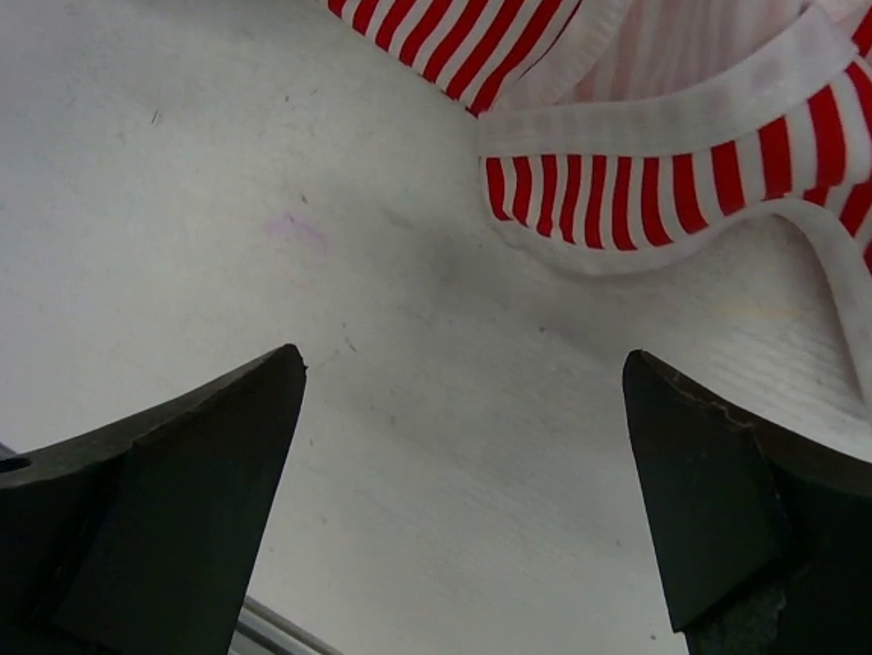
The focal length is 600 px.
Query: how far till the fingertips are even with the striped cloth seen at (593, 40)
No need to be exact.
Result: 7 cm.
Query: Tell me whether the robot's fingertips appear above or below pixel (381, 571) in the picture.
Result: Above.
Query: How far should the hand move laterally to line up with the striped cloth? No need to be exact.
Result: Right 3 cm.
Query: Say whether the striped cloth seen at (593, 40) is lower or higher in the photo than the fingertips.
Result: Higher.
